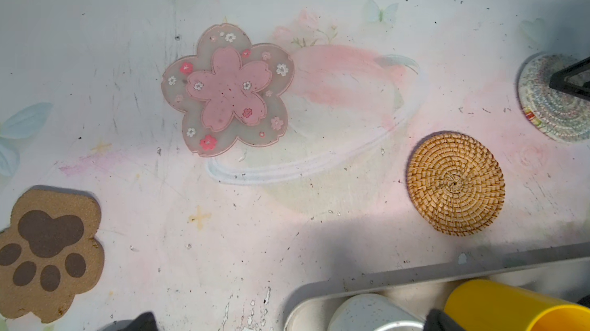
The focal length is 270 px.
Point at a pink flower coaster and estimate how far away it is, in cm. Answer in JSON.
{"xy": [227, 90], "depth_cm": 31.8}
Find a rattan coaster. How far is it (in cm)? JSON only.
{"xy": [456, 183], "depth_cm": 30.3}
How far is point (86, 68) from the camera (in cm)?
32.1
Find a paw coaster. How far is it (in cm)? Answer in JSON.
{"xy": [44, 253], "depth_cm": 28.0}
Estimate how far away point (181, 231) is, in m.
0.289
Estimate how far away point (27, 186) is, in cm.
29.4
